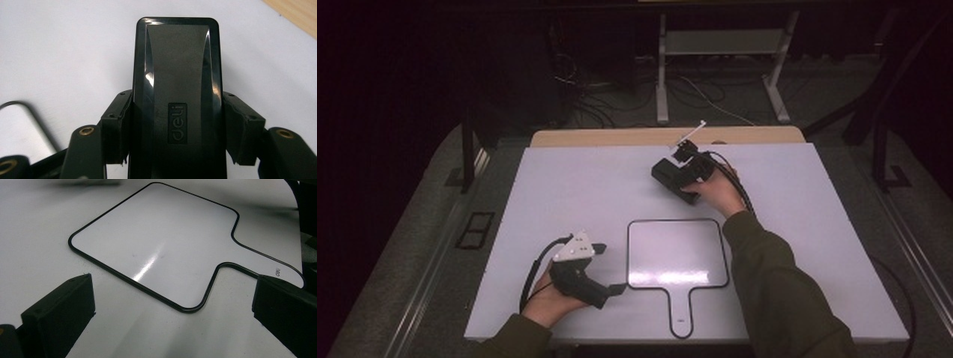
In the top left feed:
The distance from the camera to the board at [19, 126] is 5.6 in.
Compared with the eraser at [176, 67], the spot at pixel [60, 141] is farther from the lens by 2.3 in.
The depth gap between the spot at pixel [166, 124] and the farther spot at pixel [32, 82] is 3.3 in.
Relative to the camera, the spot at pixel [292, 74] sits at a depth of 5.9 in.
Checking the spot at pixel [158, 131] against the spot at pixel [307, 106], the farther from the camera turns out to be the spot at pixel [307, 106].
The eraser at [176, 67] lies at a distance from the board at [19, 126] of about 6.0 in.
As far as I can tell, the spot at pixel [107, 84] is 6.0 in from the camera.
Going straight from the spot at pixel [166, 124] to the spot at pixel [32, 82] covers 6.0 in.
